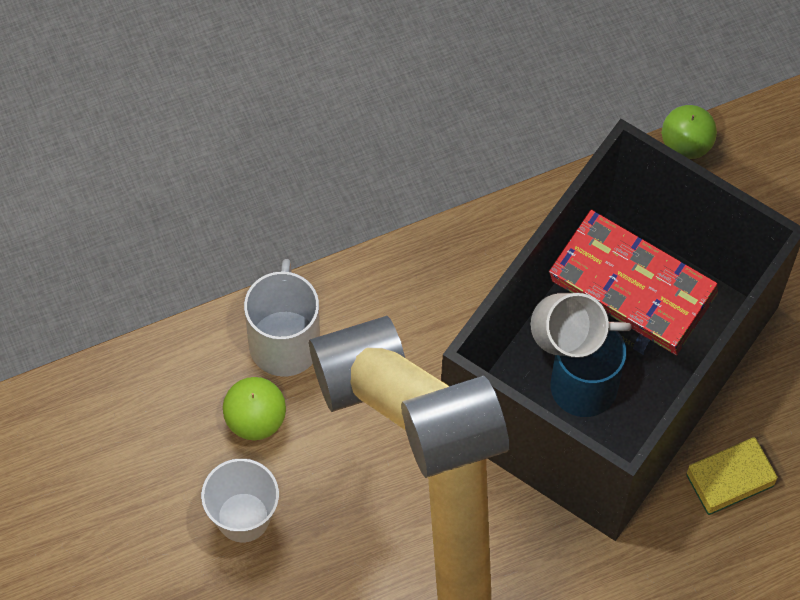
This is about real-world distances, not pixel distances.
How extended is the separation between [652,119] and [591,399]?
128.3 centimetres

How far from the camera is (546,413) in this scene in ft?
9.08

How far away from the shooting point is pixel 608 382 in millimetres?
2914

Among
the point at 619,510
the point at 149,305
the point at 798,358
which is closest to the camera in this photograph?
the point at 619,510

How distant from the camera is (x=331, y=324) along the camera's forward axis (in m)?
3.05

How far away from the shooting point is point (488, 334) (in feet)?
9.51

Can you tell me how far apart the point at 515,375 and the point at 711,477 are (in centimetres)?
27.5

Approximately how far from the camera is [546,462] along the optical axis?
2866 mm

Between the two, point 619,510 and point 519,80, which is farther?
point 519,80

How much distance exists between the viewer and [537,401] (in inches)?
118.40

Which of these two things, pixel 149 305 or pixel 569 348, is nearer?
pixel 569 348

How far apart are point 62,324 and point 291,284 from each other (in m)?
1.07

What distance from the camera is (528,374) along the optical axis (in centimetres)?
302.3

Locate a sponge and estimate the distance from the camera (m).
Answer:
[731,476], 2.939 m

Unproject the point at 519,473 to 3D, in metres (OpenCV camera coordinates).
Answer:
(0.145, 0.210, 2.951)

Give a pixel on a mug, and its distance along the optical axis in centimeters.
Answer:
[571,324], 291.6 centimeters

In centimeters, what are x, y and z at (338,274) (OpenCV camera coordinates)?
(-7.8, -3.2, 308.1)

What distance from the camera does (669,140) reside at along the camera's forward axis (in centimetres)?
311.9

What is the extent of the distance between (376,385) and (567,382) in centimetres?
63.8
